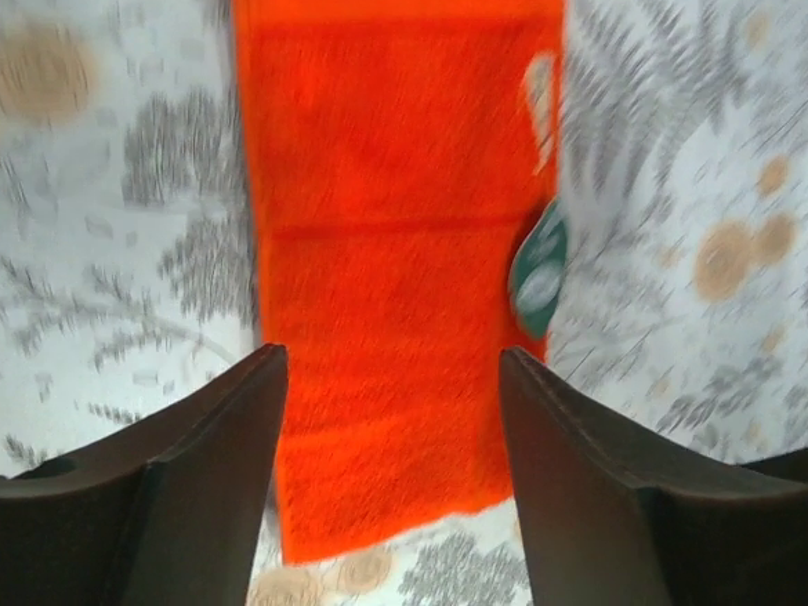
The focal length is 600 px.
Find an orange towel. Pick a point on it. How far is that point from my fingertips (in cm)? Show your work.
Where the fingertips would meet: at (391, 358), depth: about 14.9 cm
Orange towel: at (401, 36), depth: about 22.2 cm
Forward = object depth - fingertip depth = 22.2 - 14.9 = 7.3 cm
Right of the fingertips: about 0.2 cm
Down from the fingertips: about -11.1 cm
Straight-line distance = sqrt(forward^2 + right^2 + down^2) = sqrt(7.3^2 + 0.2^2 + (-11.1)^2) = 13.3 cm
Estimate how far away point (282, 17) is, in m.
0.205
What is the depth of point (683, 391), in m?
0.349
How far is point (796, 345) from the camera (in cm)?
38.3
